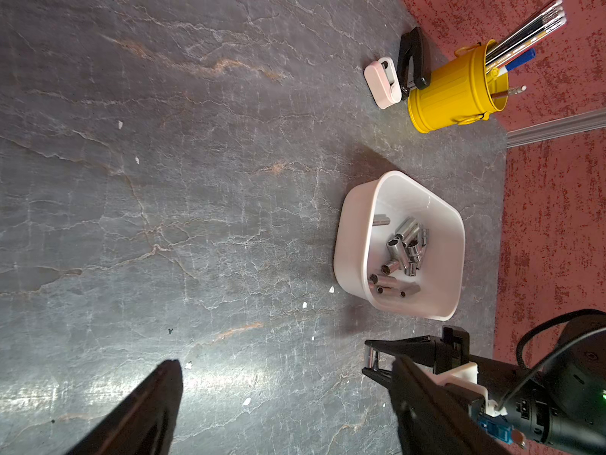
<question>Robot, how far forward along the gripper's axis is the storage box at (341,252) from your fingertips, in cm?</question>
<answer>Roughly 21 centimetres.</answer>
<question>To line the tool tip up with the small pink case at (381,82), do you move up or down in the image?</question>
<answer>Shift up.</answer>
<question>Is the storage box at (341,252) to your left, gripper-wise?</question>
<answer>nope</answer>
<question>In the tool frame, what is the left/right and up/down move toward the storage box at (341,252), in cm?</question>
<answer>You'd move 7 centimetres to the right and 9 centimetres down.</answer>
